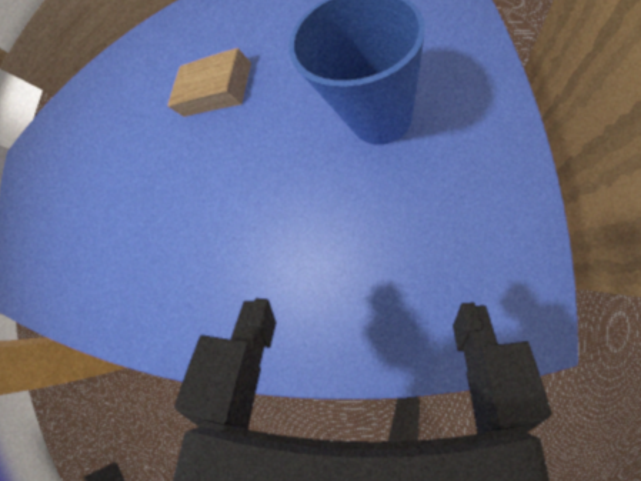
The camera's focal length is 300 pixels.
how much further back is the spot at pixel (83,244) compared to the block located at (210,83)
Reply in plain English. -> Something like 0.096 metres.
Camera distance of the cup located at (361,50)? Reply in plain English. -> Its depth is about 0.172 metres.
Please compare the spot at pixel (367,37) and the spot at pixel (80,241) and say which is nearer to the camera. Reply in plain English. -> That would be the spot at pixel (367,37).
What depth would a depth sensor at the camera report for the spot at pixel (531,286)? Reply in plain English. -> About 0.172 metres from the camera.
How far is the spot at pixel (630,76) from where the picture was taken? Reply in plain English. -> 0.198 metres or so.
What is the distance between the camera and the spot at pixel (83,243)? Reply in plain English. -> About 0.336 metres from the camera.
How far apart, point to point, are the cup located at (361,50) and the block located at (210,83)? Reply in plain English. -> Just about 0.147 metres.
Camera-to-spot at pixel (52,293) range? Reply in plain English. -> 0.373 metres from the camera.
